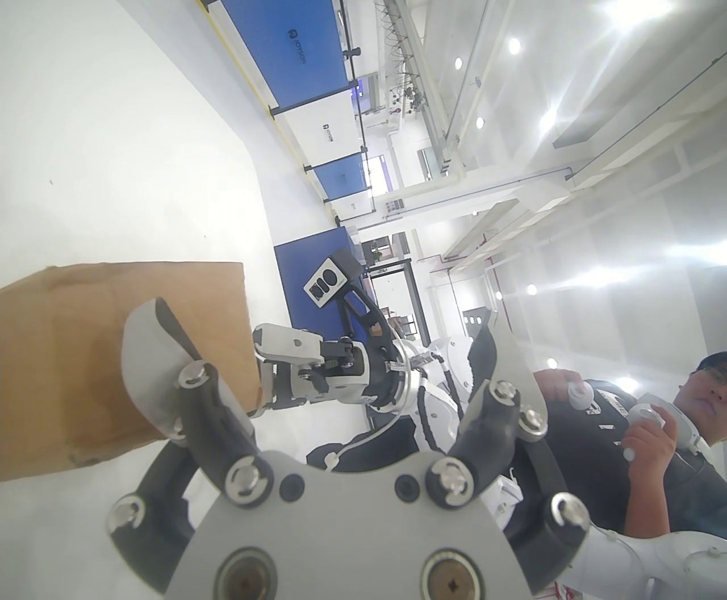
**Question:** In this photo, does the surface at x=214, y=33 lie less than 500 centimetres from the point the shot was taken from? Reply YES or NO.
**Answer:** YES.

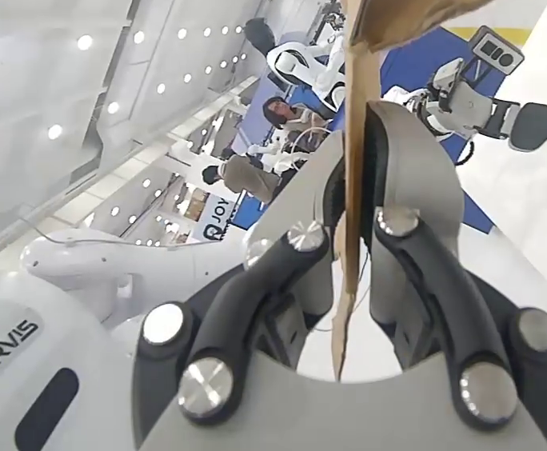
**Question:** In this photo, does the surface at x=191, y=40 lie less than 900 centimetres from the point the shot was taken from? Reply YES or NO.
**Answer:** YES.

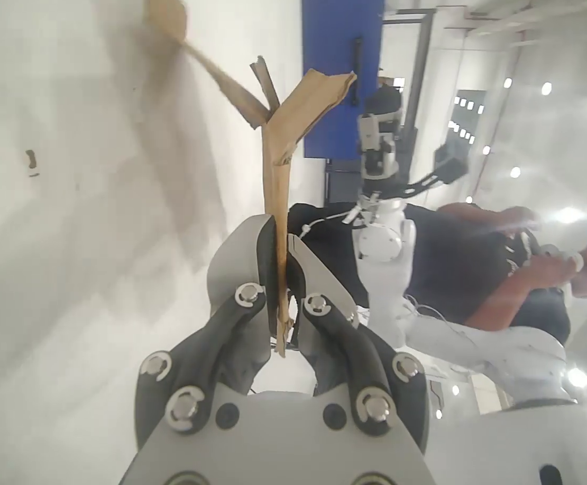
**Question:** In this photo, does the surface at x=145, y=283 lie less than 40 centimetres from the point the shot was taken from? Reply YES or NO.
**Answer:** YES.

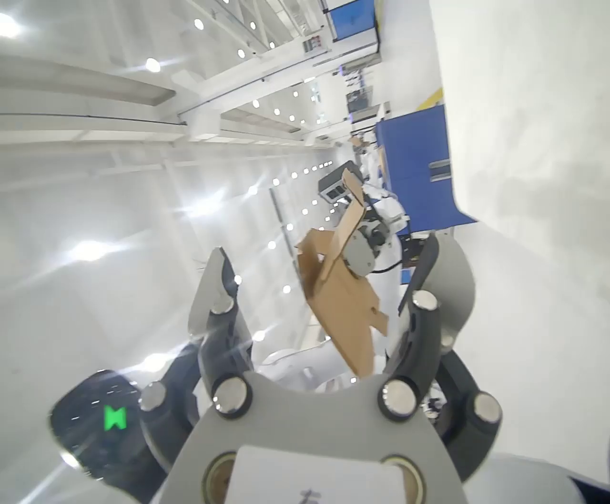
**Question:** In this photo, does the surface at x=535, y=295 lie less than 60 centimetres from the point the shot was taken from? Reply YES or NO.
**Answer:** NO.

